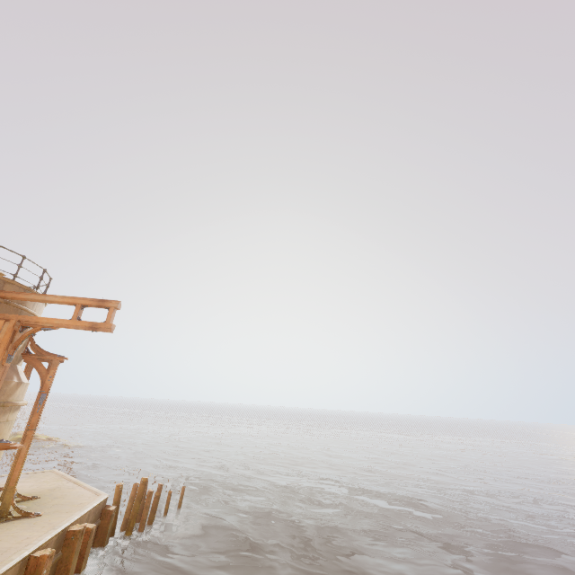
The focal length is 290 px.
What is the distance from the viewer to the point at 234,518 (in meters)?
16.6

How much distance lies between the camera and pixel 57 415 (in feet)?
262

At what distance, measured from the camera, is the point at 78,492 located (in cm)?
1173

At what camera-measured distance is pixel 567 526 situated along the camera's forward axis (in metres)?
18.5

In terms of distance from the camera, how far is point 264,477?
2631cm

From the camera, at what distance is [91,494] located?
38.1 feet

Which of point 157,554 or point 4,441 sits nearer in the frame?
point 4,441

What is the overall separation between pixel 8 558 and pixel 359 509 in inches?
748

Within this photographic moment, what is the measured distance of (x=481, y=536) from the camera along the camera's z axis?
637 inches

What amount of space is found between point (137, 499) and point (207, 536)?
178 inches

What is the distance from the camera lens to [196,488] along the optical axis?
21844mm

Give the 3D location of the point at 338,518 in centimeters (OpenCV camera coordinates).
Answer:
(310, 1411, 1753)

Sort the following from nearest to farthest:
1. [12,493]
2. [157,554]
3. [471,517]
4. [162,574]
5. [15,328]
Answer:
[15,328], [12,493], [162,574], [157,554], [471,517]

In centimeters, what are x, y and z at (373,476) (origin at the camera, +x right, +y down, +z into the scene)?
(876, 1931, 2936)

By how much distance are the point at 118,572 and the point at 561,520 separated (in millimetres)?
27174

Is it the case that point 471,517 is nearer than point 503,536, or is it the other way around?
point 503,536

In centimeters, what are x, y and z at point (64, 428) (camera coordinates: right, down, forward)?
(-4125, 2598, 5312)

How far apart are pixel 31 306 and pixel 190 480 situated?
20596mm

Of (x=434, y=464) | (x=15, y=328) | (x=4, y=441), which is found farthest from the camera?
(x=434, y=464)

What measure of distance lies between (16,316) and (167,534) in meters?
12.8

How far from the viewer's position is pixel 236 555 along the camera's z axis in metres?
12.6

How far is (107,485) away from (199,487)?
21.8 feet

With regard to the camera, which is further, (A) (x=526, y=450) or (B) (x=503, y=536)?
(A) (x=526, y=450)
